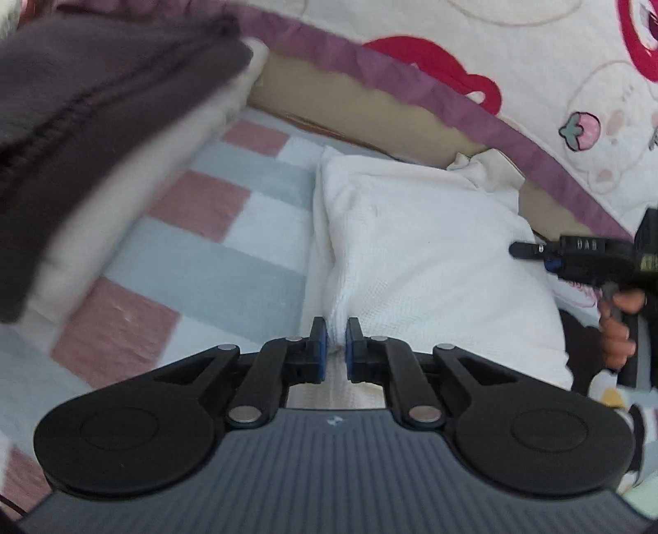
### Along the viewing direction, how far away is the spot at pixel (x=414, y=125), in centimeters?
about 36.8 cm

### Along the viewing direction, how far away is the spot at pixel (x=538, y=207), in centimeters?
about 40.7 cm

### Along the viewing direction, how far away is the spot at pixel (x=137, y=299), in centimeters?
about 16.4 cm

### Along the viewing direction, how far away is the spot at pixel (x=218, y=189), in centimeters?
about 25.0 cm

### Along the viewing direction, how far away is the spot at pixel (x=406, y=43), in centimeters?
about 29.3 cm

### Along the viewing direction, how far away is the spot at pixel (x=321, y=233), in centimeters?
about 24.3 cm

